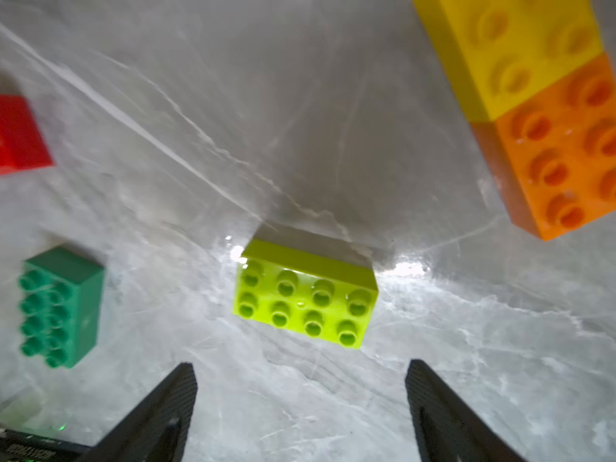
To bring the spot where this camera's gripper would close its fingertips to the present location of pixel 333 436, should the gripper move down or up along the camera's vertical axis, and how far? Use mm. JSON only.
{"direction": "down", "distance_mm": 79}

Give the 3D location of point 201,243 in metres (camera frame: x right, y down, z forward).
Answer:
(-0.058, 0.006, 0.137)

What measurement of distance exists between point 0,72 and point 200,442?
9.63 inches

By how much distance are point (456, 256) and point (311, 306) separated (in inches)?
2.84

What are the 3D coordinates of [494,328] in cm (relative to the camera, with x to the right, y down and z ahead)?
(9.4, 4.6, 13.7)

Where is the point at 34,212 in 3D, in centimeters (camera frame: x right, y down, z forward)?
(-15.8, -1.0, 14.0)

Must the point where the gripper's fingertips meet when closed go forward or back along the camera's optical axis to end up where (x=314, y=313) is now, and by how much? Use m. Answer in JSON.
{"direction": "forward", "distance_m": 0.024}

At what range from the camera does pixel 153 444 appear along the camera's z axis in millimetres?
68

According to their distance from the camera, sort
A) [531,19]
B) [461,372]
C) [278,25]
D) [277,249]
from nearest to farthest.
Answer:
[531,19] → [278,25] → [277,249] → [461,372]

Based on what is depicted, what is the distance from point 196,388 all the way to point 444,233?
12.2cm

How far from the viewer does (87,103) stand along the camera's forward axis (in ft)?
0.383

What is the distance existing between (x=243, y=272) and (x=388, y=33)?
105 mm

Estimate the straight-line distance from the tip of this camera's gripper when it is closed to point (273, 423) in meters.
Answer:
0.113

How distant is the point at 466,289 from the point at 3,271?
27.6 centimetres

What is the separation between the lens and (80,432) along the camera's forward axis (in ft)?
0.682

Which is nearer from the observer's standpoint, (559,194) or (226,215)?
(559,194)

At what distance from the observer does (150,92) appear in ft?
0.371

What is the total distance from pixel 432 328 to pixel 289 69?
0.448 ft

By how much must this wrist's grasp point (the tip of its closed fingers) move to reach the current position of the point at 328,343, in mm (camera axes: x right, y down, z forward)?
(16, 11, 56)

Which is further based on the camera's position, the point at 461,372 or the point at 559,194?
the point at 461,372

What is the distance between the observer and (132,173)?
127mm

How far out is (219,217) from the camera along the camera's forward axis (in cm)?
13.0

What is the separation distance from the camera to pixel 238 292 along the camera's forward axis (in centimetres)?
11.8

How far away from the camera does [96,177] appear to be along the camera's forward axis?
0.424ft

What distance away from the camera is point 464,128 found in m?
0.108

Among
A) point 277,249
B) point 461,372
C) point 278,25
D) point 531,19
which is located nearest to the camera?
point 531,19
